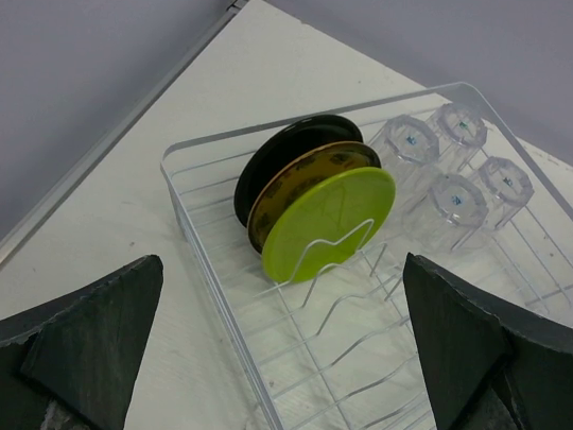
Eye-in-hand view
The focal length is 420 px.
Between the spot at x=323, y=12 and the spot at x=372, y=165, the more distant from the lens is the spot at x=323, y=12.
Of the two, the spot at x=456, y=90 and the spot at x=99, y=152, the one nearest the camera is the spot at x=99, y=152.
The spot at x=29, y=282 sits 378 millimeters from the camera.
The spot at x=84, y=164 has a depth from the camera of 473 millimeters.
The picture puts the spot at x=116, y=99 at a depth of 501 millimeters.
